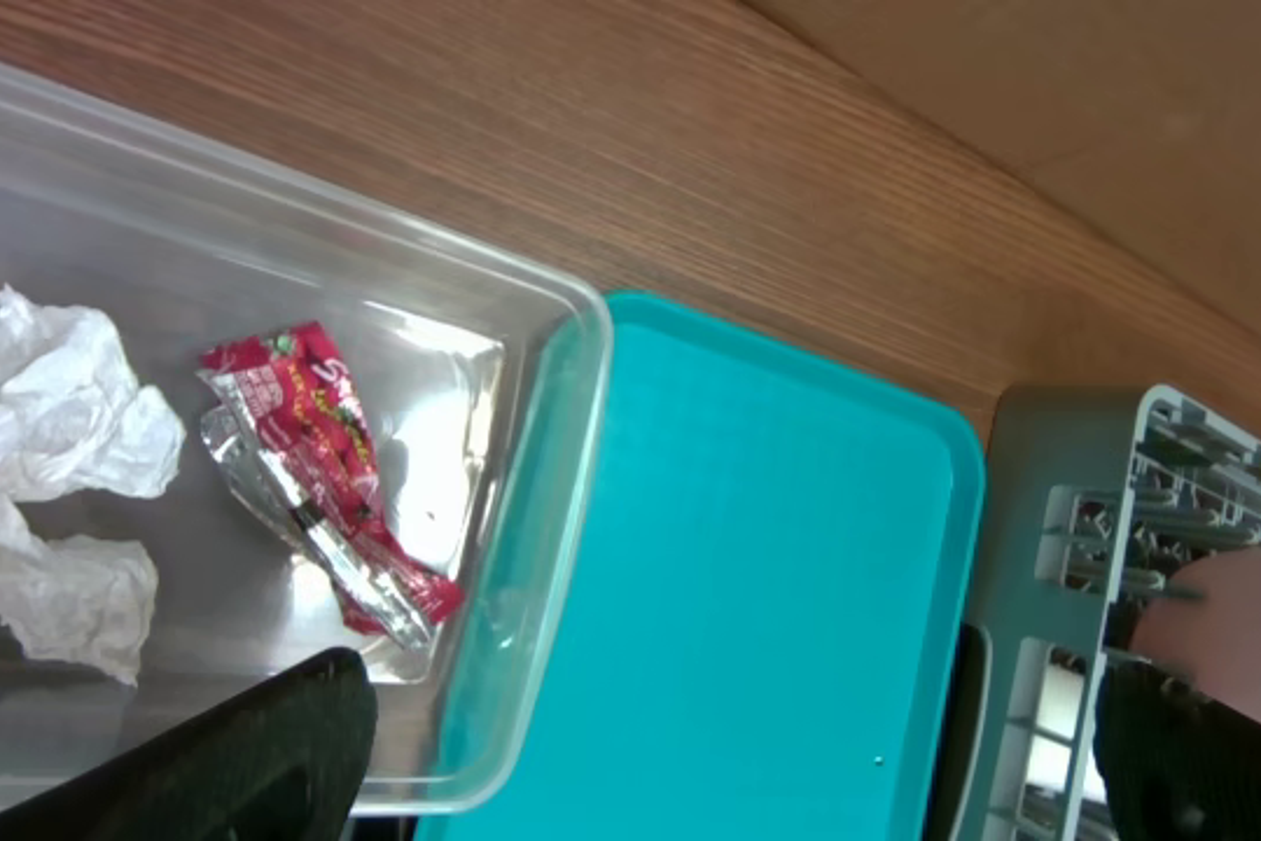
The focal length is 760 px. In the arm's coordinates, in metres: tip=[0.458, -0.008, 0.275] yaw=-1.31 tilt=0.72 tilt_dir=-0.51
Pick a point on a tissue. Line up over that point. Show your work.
Tissue: at (85, 431)
Going straight down, the gripper lands at: (403, 513)
Offset right in the picture ≈ -0.107 m
Offset up in the picture ≈ 0.034 m
Picture right, in the arm's axes = (cos(yaw), sin(yaw)) = (cos(-1.31), sin(-1.31)) = (0.258, -0.966)
Picture up, in the arm's axes = (-sin(yaw), cos(yaw)) = (0.966, 0.258)
Move = offset right × picture right + offset up × picture up = -0.107 × (0.258, -0.966) + 0.034 × (0.966, 0.258) = (0.005, 0.112) m
Goal = tip + move = (0.458, -0.008) + (0.005, 0.112) = (0.463, 0.104) m
Distance to move = √(0.005² + 0.112²) = 0.112 m
Already lined up (within 0.02 m)? 0.112 ≥ 0.02, so no
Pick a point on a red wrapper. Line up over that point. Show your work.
Red wrapper: at (281, 372)
Going straight down, the gripper lands at: (403, 513)
Offset right in the picture ≈ -0.048 m
Offset up in the picture ≈ 0.056 m
Picture right, in the arm's axes = (cos(yaw), sin(yaw)) = (cos(-1.31), sin(-1.31)) = (0.258, -0.966)
Picture up, in the arm's axes = (-sin(yaw), cos(yaw)) = (0.966, 0.258)
Move = offset right × picture right + offset up × picture up = -0.048 × (0.258, -0.966) + 0.056 × (0.966, 0.258) = (0.042, 0.061) m
Goal = tip + move = (0.458, -0.008) + (0.042, 0.061) = (0.500, 0.053) m
Distance to move = √(0.042² + 0.061²) = 0.074 m
Already lined up (within 0.02 m)? 0.074 ≥ 0.02, so no
